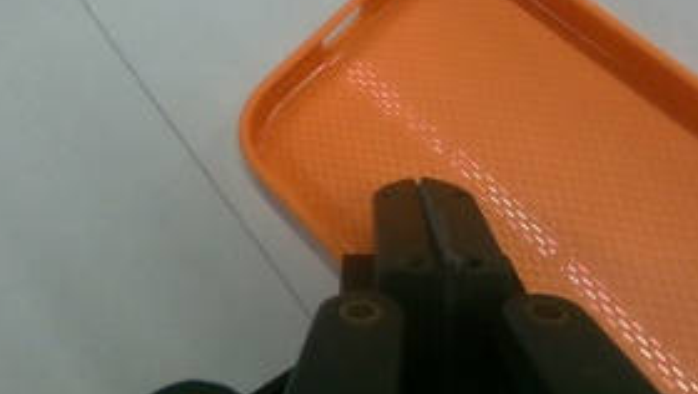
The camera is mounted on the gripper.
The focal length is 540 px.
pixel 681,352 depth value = 0.101 m.
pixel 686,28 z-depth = 0.118 m.
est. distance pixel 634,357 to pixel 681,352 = 0.009 m.
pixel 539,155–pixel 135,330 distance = 0.095 m.
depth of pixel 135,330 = 0.119 m.
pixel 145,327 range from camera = 0.119 m.
